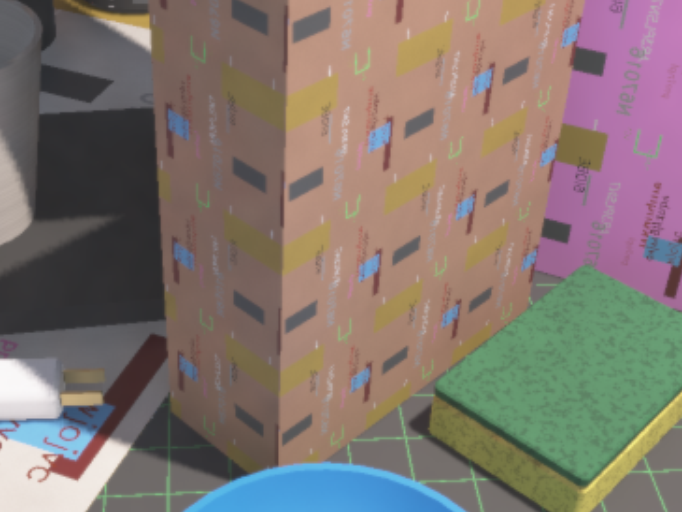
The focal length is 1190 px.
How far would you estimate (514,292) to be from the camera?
1.703ft

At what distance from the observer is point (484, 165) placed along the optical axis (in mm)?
446

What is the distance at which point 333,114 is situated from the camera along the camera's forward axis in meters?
0.361

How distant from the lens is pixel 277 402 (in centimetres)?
41.6

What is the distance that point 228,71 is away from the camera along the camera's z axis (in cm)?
35.4

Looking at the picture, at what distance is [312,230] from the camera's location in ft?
1.250

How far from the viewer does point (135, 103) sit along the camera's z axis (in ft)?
2.179

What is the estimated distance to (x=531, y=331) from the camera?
19.08 inches

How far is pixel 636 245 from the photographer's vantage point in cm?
53.2
